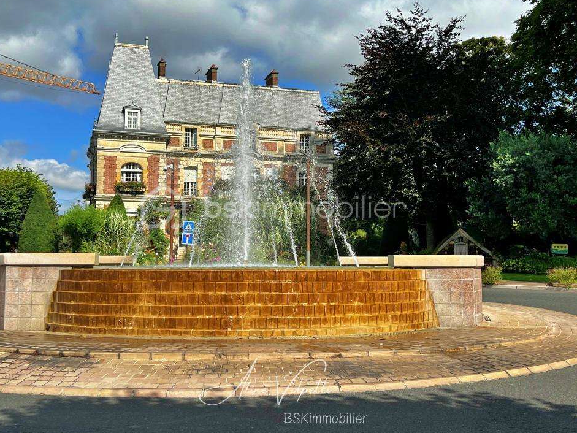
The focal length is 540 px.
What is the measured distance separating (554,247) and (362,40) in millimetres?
17453

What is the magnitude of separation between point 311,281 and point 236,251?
704 inches

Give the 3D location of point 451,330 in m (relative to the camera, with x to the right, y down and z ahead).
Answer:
(3.45, 2.41, 11.48)

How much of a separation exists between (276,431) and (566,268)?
26.9m

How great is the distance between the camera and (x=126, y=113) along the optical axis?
49.7 metres

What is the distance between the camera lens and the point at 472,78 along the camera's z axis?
33.9 m

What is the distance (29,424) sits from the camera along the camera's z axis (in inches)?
215

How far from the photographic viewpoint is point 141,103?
50745mm

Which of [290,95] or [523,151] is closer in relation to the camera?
[523,151]

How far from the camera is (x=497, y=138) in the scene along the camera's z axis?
33074 millimetres

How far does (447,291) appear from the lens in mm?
12107

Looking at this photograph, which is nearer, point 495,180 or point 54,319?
point 54,319

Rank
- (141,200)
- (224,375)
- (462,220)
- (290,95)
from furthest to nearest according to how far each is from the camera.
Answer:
(290,95)
(141,200)
(462,220)
(224,375)

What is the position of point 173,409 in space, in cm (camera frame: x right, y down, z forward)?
(-130, 217, 602)

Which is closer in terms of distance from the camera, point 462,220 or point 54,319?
point 54,319

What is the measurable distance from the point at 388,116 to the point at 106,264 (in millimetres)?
20947

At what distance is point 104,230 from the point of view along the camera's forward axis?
108 feet

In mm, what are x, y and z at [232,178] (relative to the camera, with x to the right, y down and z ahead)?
(-5084, -3399, 47977)

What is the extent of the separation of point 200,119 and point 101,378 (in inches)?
1956

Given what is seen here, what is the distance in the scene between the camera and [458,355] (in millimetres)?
8836

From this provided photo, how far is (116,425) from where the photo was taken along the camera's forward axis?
5.44 m

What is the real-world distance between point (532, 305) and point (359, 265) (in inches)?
230

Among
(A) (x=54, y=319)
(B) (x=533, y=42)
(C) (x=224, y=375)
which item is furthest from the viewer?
(B) (x=533, y=42)
